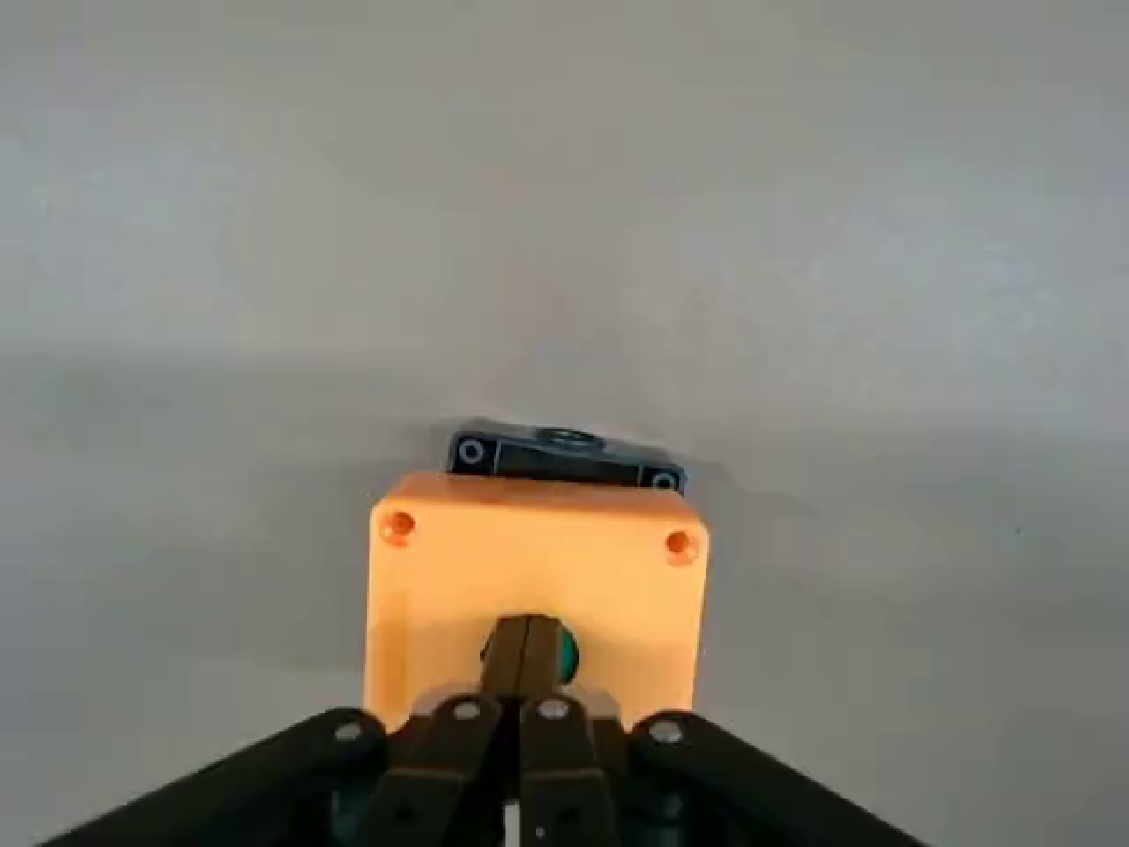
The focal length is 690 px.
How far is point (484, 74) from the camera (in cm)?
21.6
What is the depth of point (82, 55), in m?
0.21
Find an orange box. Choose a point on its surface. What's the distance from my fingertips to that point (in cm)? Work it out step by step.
Where the fingertips would meet: at (531, 655), depth ≈ 15.6 cm
Orange box: at (468, 551), depth ≈ 16.2 cm
Ahead = object depth - fingertip depth = 16.2 - 15.6 = 0.6 cm
Right of the fingertips ≈ -1.5 cm
Down from the fingertips ≈ -2.3 cm
Total distance = sqrt(ahead^2 + right^2 + down^2) = sqrt(0.6^2 + (-1.5)^2 + (-2.3)^2) = 2.8 cm
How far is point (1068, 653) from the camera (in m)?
0.25
